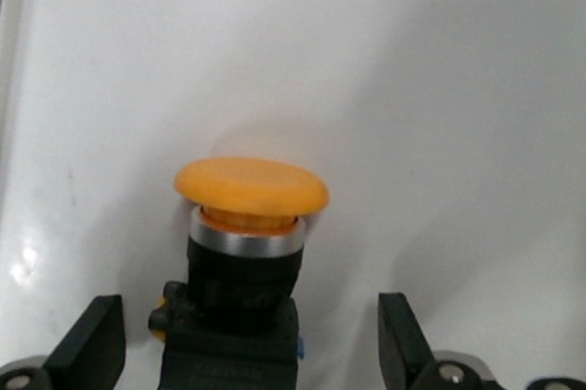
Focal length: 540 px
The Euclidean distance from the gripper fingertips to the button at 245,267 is 0.046 metres.
